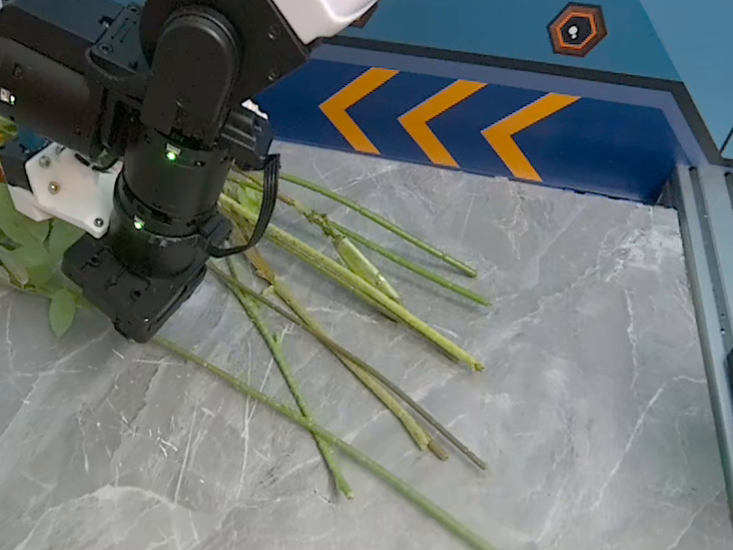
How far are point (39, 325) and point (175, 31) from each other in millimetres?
298

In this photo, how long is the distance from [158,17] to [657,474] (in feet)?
1.29

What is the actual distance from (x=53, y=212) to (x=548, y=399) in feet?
1.15

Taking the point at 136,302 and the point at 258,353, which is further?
the point at 258,353

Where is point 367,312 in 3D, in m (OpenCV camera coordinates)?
(-0.005, 0.028, 0.528)

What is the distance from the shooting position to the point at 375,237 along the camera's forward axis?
1.929 feet

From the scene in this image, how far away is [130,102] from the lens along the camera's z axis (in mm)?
313

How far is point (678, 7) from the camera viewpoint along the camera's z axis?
61.1 cm

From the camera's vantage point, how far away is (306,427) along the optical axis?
447 millimetres

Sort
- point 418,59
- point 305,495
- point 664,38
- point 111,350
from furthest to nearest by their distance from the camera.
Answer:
point 418,59 > point 664,38 > point 111,350 > point 305,495

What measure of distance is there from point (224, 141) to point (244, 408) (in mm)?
196

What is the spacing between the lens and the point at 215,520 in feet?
1.30

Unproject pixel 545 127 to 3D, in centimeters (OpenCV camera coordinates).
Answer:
(16.3, -13.0, 69.5)

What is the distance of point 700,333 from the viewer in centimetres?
55.6

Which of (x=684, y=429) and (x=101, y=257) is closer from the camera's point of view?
(x=101, y=257)

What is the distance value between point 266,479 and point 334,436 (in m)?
0.05

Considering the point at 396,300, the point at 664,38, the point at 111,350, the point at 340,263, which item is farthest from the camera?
the point at 664,38

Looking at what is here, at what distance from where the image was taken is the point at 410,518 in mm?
416

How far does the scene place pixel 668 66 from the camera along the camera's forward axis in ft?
2.11

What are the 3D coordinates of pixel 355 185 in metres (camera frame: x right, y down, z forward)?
(-0.016, -0.076, 0.632)

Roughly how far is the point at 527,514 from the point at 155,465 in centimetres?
23.3

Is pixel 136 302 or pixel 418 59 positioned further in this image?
pixel 418 59

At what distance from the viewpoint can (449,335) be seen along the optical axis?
1.710 ft
